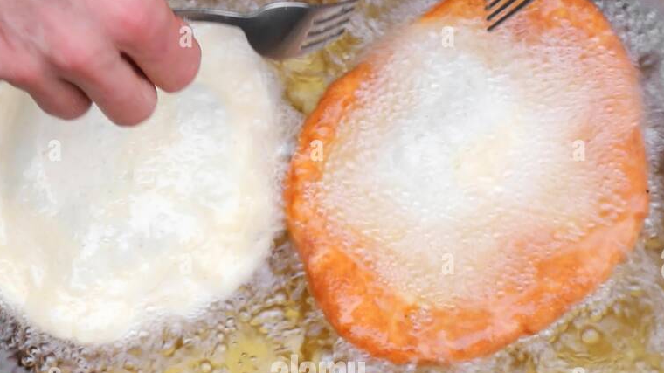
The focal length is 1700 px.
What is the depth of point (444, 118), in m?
0.777
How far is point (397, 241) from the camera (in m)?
0.769
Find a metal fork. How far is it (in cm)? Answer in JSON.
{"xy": [285, 26], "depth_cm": 77.8}
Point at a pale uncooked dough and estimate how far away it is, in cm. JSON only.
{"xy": [118, 198], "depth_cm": 76.4}
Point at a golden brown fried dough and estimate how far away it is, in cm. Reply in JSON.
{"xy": [472, 176], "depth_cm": 77.1}
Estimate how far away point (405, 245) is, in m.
0.769
